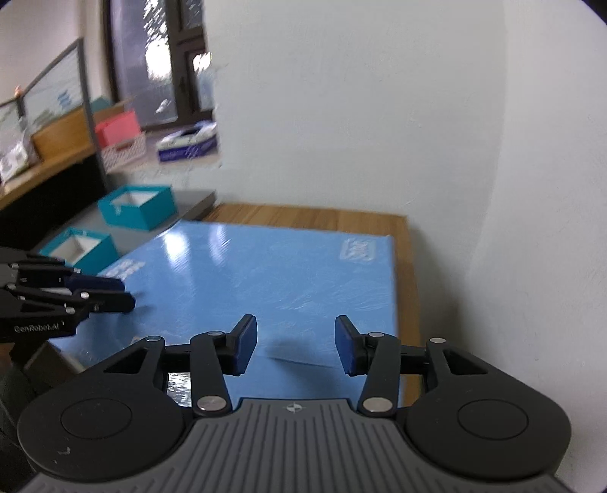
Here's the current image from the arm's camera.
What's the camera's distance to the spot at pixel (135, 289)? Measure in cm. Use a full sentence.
Looking through the camera, the spot at pixel (135, 289) is about 26.5 cm away.

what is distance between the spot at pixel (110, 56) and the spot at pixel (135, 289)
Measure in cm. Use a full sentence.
The estimated distance from the spot at pixel (135, 289) to the spot at pixel (110, 56) is 224.1 cm.

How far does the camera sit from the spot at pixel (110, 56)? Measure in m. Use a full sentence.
Measured from the camera, the spot at pixel (110, 56) is 1.374 m away.

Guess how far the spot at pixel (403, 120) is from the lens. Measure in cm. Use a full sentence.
The camera sees the spot at pixel (403, 120) at a depth of 44.2 cm.

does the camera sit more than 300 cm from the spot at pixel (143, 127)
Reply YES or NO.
NO

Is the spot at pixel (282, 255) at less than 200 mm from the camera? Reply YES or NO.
NO

